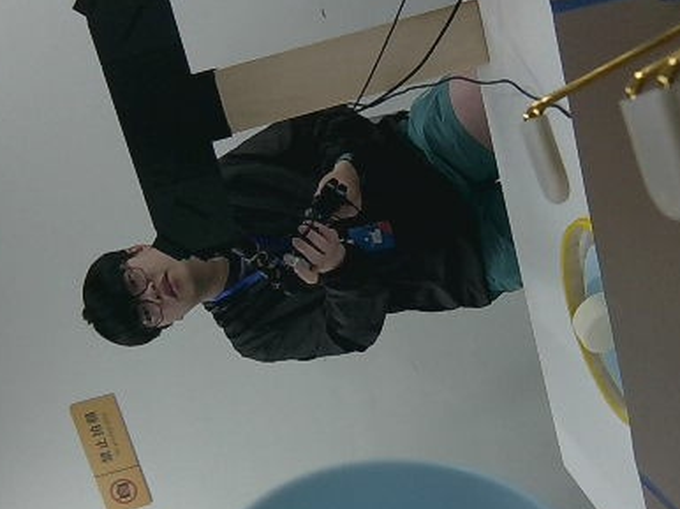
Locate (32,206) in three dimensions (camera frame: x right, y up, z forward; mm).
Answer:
(-928, 143, 2476)

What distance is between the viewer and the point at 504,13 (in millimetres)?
1071

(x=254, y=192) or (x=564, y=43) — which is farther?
(x=254, y=192)

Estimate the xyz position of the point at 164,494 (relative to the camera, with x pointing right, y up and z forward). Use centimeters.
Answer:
(-57.6, -78.7, 266.4)

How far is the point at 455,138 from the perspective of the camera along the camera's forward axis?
4.906 ft

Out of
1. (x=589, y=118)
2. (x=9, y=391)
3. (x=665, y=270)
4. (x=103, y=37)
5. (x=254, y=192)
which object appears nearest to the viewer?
(x=665, y=270)

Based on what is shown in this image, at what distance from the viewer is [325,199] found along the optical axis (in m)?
1.47

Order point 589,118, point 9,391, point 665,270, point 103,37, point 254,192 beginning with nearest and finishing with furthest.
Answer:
point 665,270
point 589,118
point 103,37
point 254,192
point 9,391

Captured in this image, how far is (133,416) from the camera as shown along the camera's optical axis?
2611 mm

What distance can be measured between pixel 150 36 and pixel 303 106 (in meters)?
0.24

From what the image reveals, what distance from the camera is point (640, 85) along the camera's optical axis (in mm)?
148

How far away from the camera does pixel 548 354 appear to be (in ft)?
4.38

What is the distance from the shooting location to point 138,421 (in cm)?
261.6

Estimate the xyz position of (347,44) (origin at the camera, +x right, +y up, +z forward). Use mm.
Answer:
(11, 301, 1184)

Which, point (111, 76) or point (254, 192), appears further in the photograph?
point (254, 192)

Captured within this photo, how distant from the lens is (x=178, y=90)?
118.2cm

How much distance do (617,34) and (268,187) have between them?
48.03 inches

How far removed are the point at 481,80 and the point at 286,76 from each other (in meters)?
0.31

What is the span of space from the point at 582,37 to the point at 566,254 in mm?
357

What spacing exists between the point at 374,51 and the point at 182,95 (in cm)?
28.3

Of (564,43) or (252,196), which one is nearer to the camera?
(564,43)

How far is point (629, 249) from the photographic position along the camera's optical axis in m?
0.58

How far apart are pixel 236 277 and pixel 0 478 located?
1.42 metres
